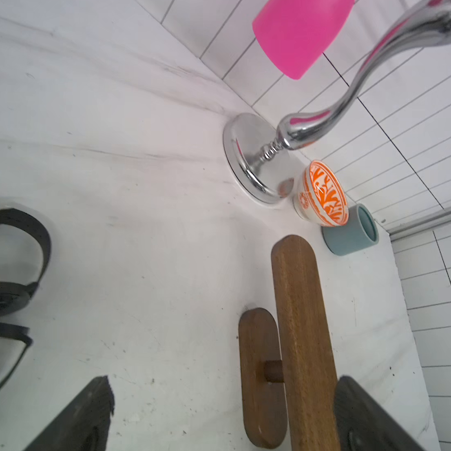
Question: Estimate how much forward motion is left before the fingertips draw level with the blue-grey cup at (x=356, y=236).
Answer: Looks like 35.7 centimetres.

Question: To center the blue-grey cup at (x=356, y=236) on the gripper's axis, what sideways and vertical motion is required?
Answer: Move 24.0 centimetres to the right and 12.9 centimetres down.

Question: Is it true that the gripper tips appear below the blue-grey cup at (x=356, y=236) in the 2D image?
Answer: Yes.

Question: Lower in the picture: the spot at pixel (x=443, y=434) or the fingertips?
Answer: The spot at pixel (x=443, y=434) is lower in the picture.

